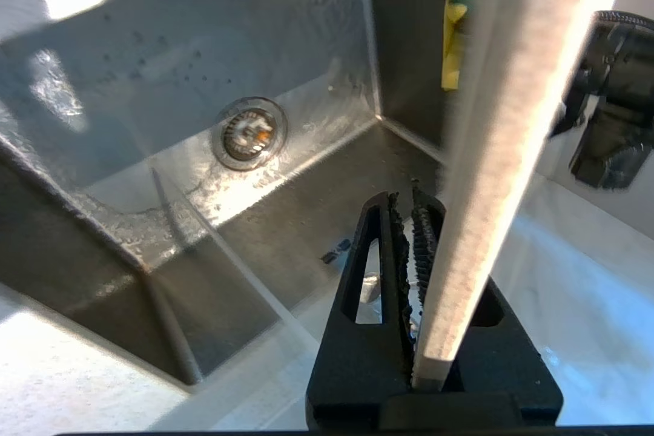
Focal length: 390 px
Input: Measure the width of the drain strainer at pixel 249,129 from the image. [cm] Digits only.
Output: 11.9
